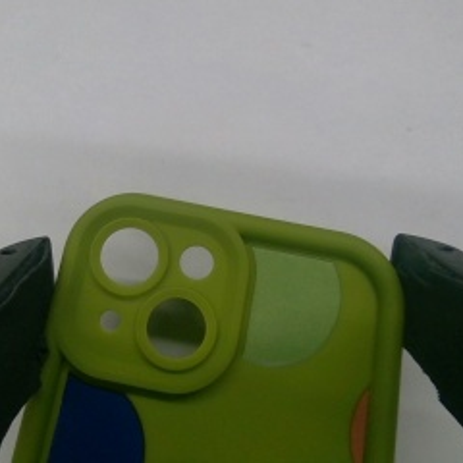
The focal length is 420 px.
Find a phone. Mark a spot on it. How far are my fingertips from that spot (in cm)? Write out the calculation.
Where the fingertips would meet: at (217, 255), depth: about 11.2 cm
Phone: at (222, 330), depth: about 7.8 cm
Ahead = object depth - fingertip depth = 7.8 - 11.2 = -3.4 cm
Right of the fingertips: about -0.2 cm
Down from the fingertips: about 1.2 cm
Straight-line distance = sqrt(ahead^2 + right^2 + down^2) = sqrt((-3.4)^2 + (-0.2)^2 + 1.2^2) = 3.6 cm
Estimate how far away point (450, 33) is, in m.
0.164
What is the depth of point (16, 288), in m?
0.071
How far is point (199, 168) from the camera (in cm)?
14.2
